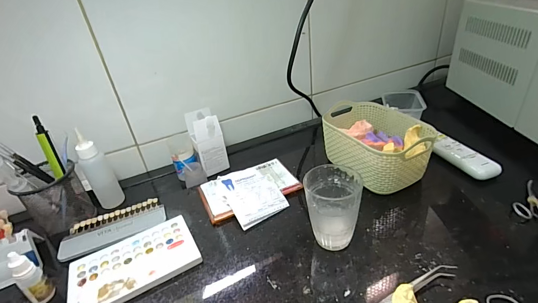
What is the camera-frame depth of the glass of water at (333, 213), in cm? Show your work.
Edges: (332, 164), (332, 251)
True span parallel to the image plane ~ 11.0 cm
Span in the image = 251 - 164 = 87 px
Focal length ~ 300 px
Depth = focal length * true span / span in the image = 300 * 11.0 / 87 = 37.9 cm
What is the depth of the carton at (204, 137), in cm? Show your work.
Edges: (196, 110), (219, 172)
True span parallel to the image plane ~ 12.8 cm
Span in the image = sqrt((219 - 196)**2 + (172 - 110)**2) = 66 px
Depth = focal length * true span / span in the image = 300 * 12.8 / 66 = 58.2 cm
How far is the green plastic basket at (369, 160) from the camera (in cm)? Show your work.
Edges: (323, 134), (437, 134)
True span parallel to the image plane ~ 19.2 cm
Span in the image = 437 - 323 = 114 px
Depth = focal length * true span / span in the image = 300 * 19.2 / 114 = 50.5 cm
